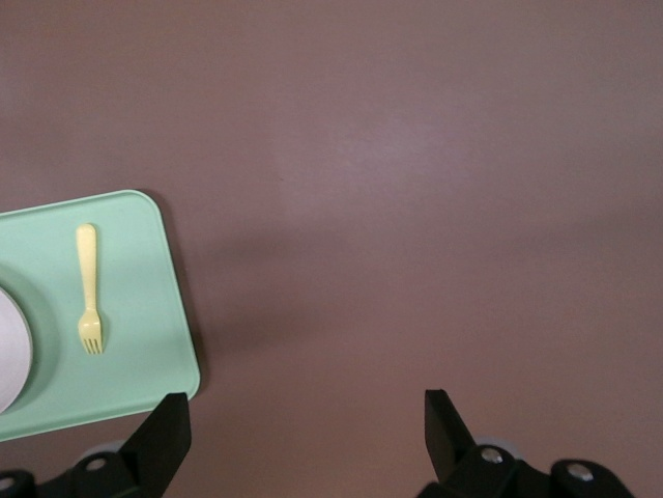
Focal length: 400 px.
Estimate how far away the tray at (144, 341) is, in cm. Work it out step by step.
Physical size ≈ 27.0 cm
Edges: (58, 203), (103, 419)
Size in the image = √((103 − 58)² + (419 − 203)²) = 221 px
Distance = focal length × physical size ÷ size in the image = 400 × 27.0 ÷ 221 = 48.9 cm
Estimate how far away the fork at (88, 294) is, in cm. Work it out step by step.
Physical size ≈ 15.8 cm
Edges: (87, 223), (90, 353)
Size in the image = √((90 − 87)² + (353 − 223)²) = 130 px
Distance = focal length × physical size ÷ size in the image = 400 × 15.8 ÷ 130 = 48.6 cm
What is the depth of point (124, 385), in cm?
49.2
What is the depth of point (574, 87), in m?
0.473
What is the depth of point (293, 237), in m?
0.481
